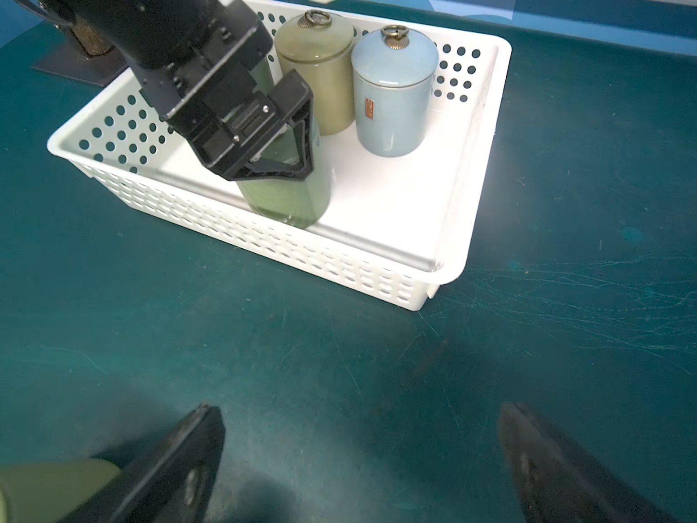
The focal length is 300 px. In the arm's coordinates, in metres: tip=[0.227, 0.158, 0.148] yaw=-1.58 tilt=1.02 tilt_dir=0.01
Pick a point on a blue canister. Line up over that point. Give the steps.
Blue canister: at (396, 54)
Where the gripper would land: (364, 444)
Offset right in the picture ~ 0.032 m
Offset up in the picture ~ 0.276 m
Picture right, in the arm's axes = (cos(yaw), sin(yaw)) = (cos(-1.58), sin(-1.58)) = (-0.009, -1.000)
Picture up, in the arm's axes = (-sin(yaw), cos(yaw)) = (1.000, -0.009)
Move = offset right * picture right + offset up * picture up = 0.032 * (-0.009, -1.000) + 0.276 * (1.000, -0.009) = (0.276, -0.034) m
Target = tip + move = (0.227, 0.158) + (0.276, -0.034) = (0.503, 0.124) m
Length of the move = sqrt(0.276**2 + (-0.034)**2) = 0.278 m
Already lined up (within 0.02 m)? 0.278 >= 0.02, so no
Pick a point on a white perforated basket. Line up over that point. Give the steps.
White perforated basket: at (387, 243)
Where the gripper would land: (364, 444)
Offset right in the picture ~ 0.025 m
Offset up in the picture ~ 0.156 m
Picture right, in the arm's axes = (cos(yaw), sin(yaw)) = (cos(-1.58), sin(-1.58)) = (-0.009, -1.000)
Picture up, in the arm's axes = (-sin(yaw), cos(yaw)) = (1.000, -0.009)
Move = offset right * picture right + offset up * picture up = 0.025 * (-0.009, -1.000) + 0.156 * (1.000, -0.009) = (0.156, -0.026) m
Target = tip + move = (0.227, 0.158) + (0.156, -0.026) = (0.383, 0.132) m
Length of the move = sqrt(0.156**2 + (-0.026)**2) = 0.158 m
Already lined up (within 0.02 m)? 0.158 >= 0.02, so no
